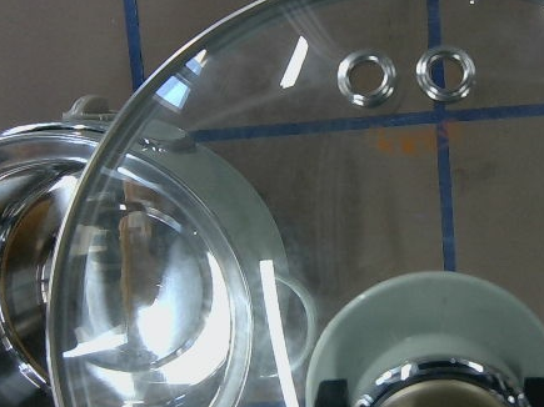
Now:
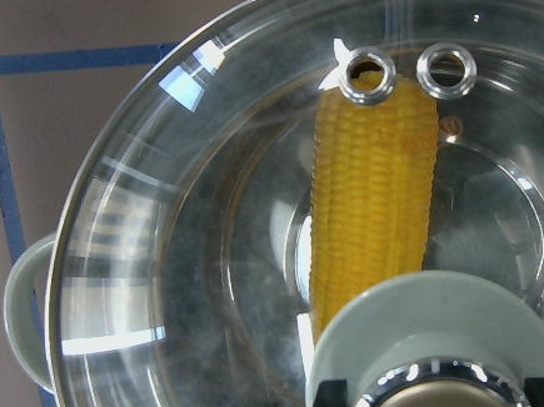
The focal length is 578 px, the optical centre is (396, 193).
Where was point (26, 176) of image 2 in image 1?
out of view
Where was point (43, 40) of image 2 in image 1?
out of view
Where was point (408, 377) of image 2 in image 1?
moved
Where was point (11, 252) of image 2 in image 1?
out of view
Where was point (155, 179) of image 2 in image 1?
out of view
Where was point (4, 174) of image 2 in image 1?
out of view
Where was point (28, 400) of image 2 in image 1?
out of view
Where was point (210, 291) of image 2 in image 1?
out of view
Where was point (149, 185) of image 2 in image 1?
out of view
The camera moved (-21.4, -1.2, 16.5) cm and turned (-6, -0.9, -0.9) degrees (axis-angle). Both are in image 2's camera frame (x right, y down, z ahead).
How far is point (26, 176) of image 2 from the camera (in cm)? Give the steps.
Same point in image 1: out of view, so can't triangulate
Estimated depth ≈ 31.9 cm
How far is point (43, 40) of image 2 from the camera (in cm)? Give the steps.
Same point in image 1: out of view, so can't triangulate
Estimated depth ≈ 30.4 cm
